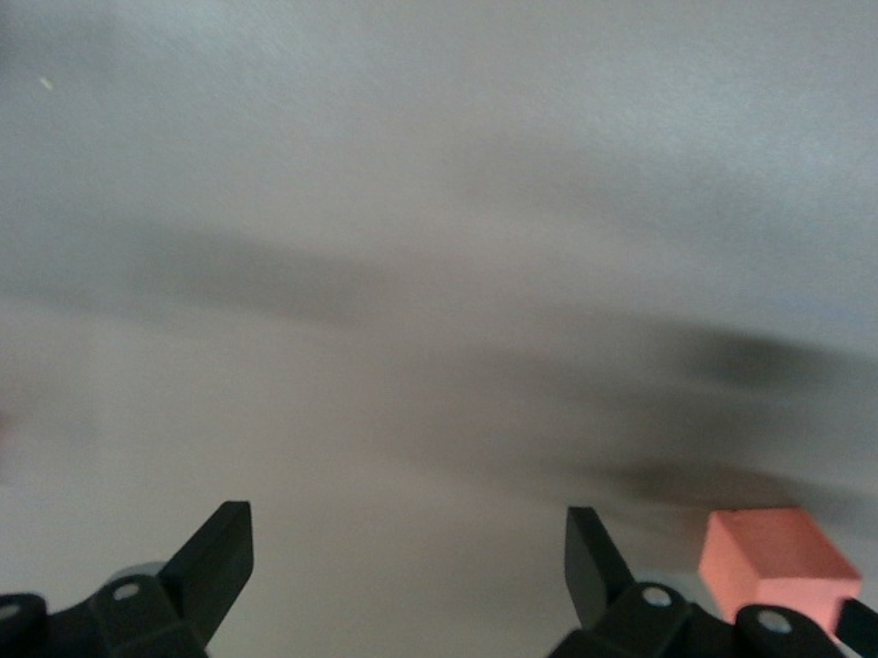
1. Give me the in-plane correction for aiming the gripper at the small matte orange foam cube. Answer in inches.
8.1 right and 3.3 down
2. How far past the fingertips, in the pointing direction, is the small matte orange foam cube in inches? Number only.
5.8
